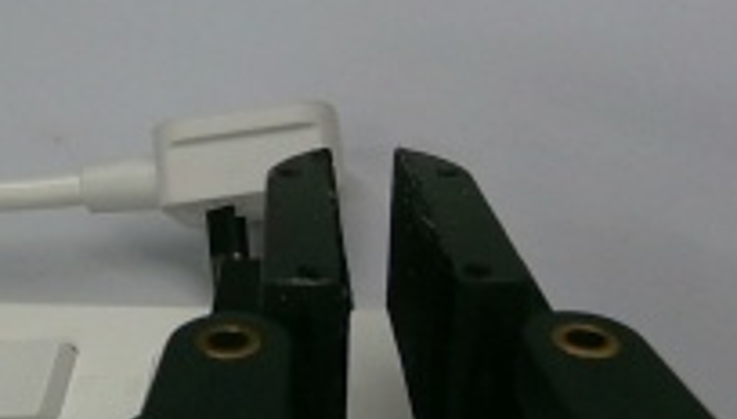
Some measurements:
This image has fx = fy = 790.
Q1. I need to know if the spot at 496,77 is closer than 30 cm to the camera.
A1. yes

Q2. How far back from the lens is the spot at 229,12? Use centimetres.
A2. Depth: 21.8 cm.

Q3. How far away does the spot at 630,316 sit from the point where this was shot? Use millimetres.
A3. Around 155 mm.

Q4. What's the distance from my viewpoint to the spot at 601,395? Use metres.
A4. Somewhere near 0.066 m.

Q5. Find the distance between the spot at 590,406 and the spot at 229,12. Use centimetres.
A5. Around 17.9 cm, point to point.

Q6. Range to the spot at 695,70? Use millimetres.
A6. About 188 mm from the camera.

